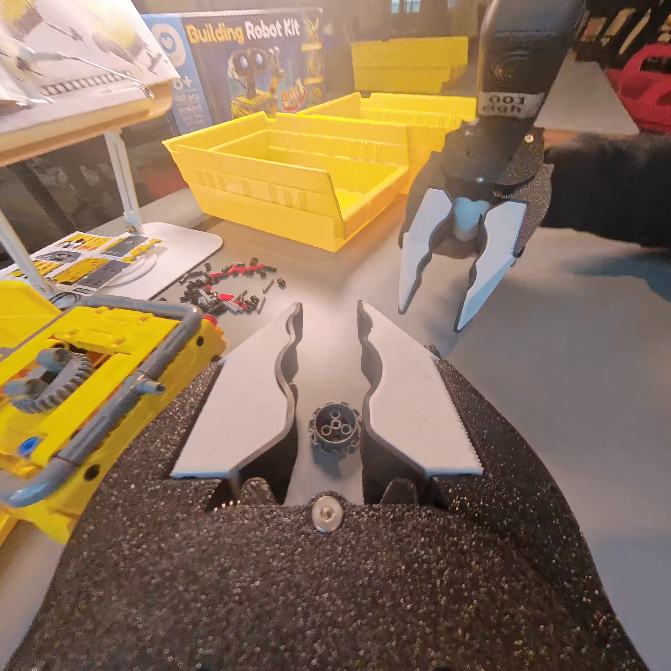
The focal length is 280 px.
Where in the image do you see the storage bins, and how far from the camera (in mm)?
[290,188], 331 mm

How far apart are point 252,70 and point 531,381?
648mm

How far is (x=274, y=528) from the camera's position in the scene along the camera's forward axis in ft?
0.164

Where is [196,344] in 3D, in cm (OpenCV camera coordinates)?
(-7.1, 0.5, 14.3)

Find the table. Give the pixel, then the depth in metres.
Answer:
(544,417), 0.210 metres

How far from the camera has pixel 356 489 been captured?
7.19 inches

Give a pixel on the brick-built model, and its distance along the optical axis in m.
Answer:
(72, 381), 0.119 m

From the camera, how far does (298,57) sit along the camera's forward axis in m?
0.527

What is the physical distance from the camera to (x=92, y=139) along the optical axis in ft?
5.531

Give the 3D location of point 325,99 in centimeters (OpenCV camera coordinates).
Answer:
(-2.2, -50.1, 59.8)

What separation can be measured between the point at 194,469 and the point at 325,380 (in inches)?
7.04

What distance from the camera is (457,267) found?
34.3cm

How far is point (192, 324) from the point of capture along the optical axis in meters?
0.137

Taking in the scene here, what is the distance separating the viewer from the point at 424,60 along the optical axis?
2.458 ft

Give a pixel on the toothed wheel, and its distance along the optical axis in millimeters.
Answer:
(334, 427), 199 millimeters

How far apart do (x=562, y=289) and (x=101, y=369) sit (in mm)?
398

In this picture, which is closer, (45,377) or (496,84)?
(45,377)

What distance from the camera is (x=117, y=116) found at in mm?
277

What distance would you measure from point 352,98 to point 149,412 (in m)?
0.705

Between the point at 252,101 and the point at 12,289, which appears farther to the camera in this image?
the point at 252,101
